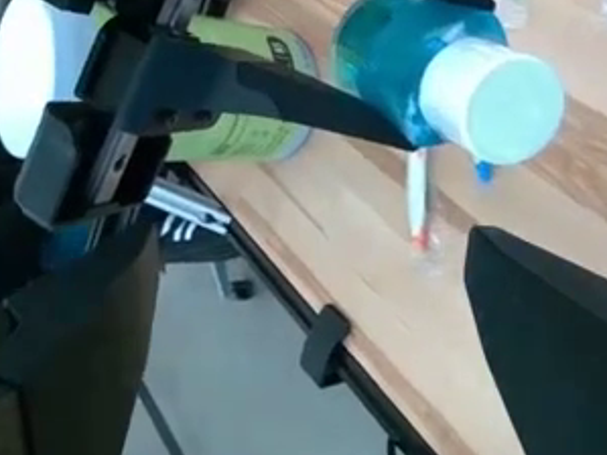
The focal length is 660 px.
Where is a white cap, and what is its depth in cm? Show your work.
Location: (490, 88)
Edge pixels: (422, 78), (560, 127)
Size in pixels = √((560 - 422)² + (127 - 78)²) = 146 px
Physical size ≈ 2.9 cm
Depth = focal length × physical size / size in pixels = 660 × 2.9 / 146 = 13.1 cm
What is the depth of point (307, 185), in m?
0.512
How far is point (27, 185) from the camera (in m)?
0.191
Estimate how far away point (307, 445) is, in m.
1.683
